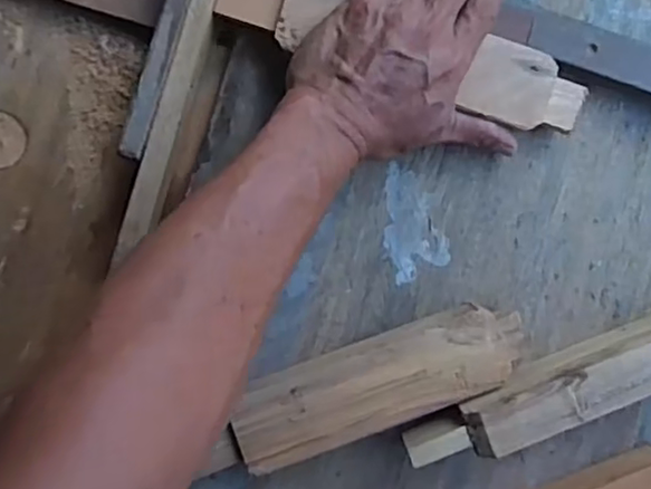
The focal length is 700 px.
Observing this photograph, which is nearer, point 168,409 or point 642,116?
point 168,409

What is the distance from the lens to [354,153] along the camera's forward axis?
0.391 metres

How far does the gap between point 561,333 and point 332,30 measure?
0.249m

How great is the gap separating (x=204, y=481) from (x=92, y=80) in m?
0.265

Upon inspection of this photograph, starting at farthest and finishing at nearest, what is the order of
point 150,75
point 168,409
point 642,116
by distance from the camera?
point 642,116 → point 150,75 → point 168,409

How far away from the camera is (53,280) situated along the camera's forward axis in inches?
18.63

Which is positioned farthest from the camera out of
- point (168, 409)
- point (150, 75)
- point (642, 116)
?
point (642, 116)

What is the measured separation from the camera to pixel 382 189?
45.6cm

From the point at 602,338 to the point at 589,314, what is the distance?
2.3 centimetres

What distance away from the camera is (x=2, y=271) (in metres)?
0.474

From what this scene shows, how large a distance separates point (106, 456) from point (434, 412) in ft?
0.776

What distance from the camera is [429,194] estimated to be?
1.496 feet

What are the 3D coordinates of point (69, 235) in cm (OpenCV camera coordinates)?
(-15.9, -0.7, 47.1)

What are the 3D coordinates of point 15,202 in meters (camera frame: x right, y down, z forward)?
(-0.191, -0.027, 0.470)

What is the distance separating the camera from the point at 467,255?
1.509ft

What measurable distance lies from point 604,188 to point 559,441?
0.175 meters

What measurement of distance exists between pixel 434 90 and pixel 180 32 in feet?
0.484

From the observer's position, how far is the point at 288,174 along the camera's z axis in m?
0.351

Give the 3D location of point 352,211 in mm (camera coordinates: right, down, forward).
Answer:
(19, -22, 458)

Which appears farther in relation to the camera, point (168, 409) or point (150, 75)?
point (150, 75)

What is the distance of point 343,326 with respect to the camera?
46.3cm

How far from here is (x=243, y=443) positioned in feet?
1.436
